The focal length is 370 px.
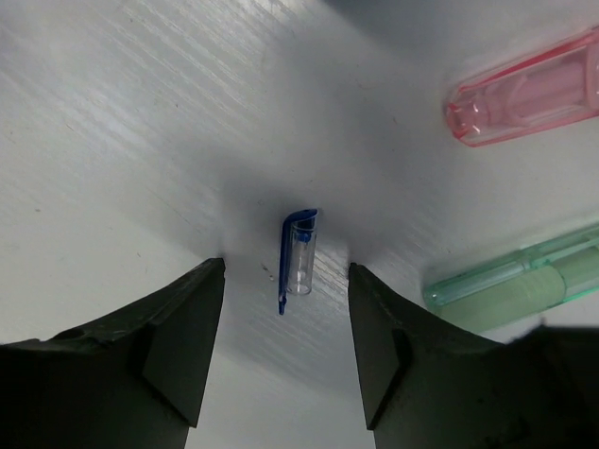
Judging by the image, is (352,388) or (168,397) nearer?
(168,397)

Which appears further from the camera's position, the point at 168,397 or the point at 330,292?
the point at 330,292

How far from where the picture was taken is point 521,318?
0.144 meters

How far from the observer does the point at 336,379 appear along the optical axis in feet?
0.583

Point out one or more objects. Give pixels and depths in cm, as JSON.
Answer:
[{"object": "little blue pen cap", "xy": [299, 253], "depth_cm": 14.7}, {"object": "pink capsule", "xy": [525, 97], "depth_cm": 11.0}]

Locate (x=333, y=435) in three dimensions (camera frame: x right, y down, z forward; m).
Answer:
(0.018, 0.113, 0.196)

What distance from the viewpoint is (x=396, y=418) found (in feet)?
0.257

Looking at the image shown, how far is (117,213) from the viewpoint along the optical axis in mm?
144

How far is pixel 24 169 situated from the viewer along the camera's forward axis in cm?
13.8

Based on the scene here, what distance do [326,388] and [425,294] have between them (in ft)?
0.235

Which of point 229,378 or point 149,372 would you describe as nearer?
point 149,372

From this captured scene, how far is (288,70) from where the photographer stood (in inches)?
4.68

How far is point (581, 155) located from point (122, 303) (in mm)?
189

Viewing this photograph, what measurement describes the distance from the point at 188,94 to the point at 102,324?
0.078 meters

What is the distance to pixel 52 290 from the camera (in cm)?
16.3

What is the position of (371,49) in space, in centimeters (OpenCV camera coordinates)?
(2.2, -5.4, 11.5)

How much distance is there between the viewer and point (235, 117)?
12.6cm

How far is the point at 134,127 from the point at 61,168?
0.035 meters
